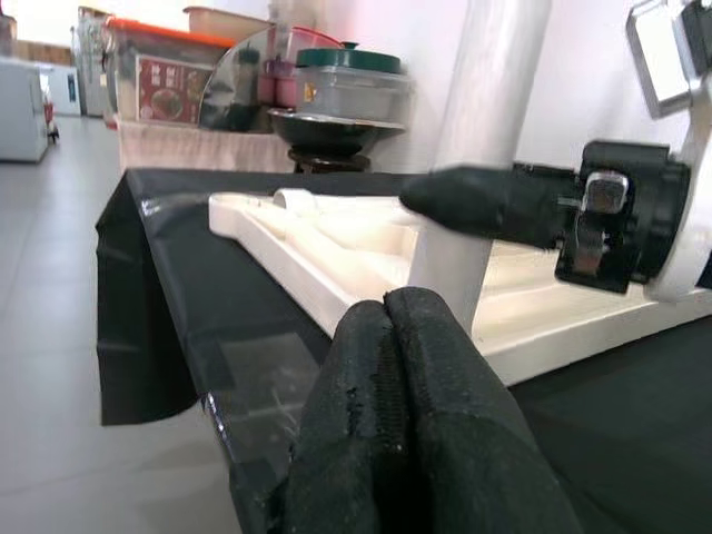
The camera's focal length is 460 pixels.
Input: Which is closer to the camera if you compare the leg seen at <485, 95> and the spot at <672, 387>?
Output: The leg seen at <485, 95>, it seems.
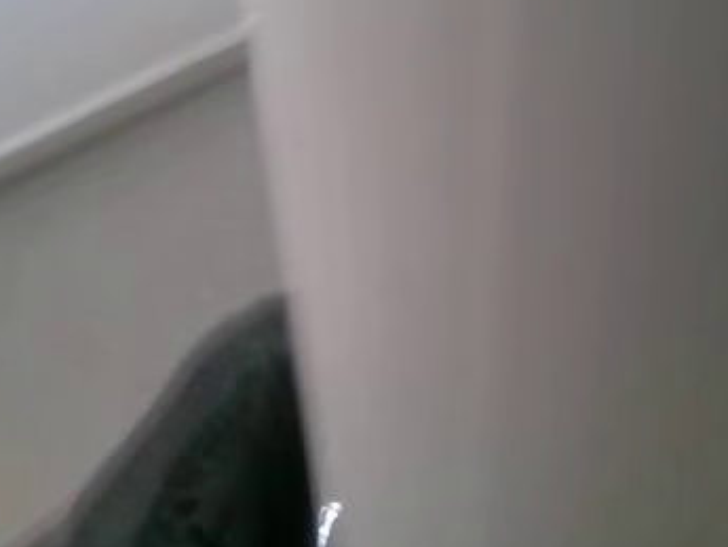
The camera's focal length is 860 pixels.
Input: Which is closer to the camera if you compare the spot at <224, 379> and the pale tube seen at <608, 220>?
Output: The pale tube seen at <608, 220>, it seems.
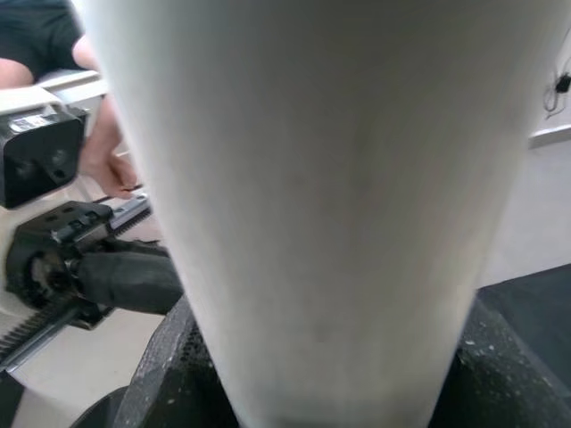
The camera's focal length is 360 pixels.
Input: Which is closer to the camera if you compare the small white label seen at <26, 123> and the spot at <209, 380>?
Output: The spot at <209, 380>, it seems.
